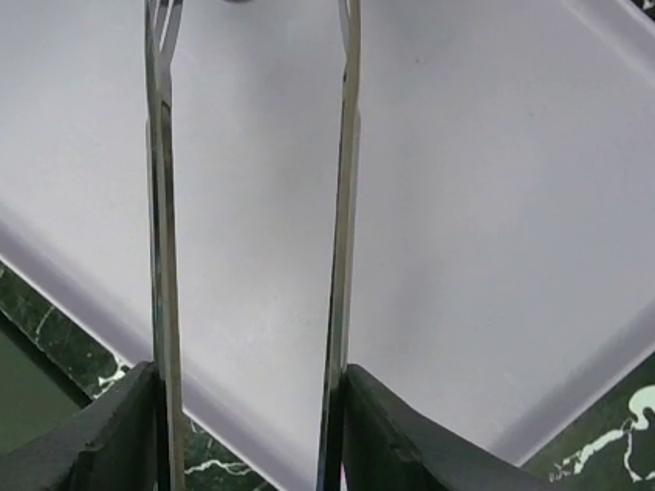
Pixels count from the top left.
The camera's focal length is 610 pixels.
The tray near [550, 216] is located 0.148m from the end effector's fingertips.
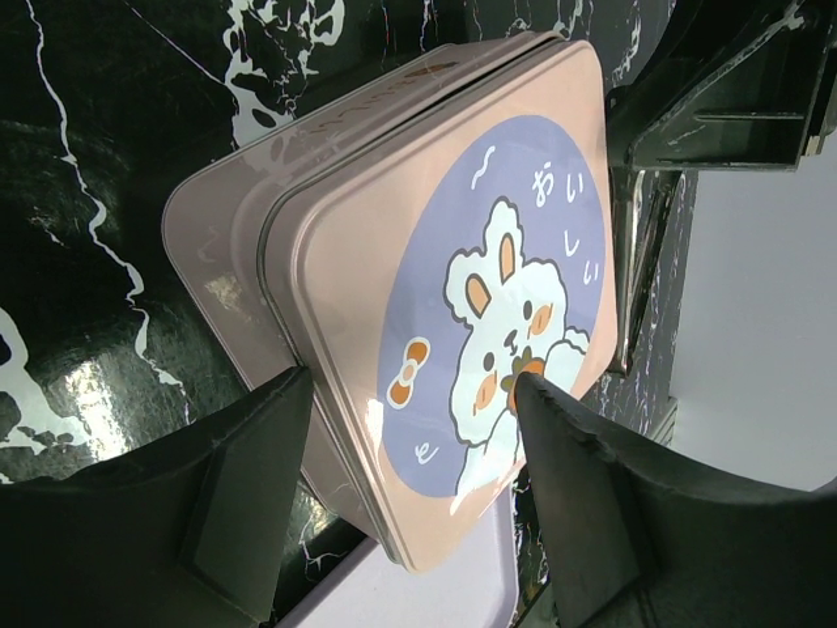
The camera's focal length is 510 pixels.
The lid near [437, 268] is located 0.042m from the end effector's fingertips.
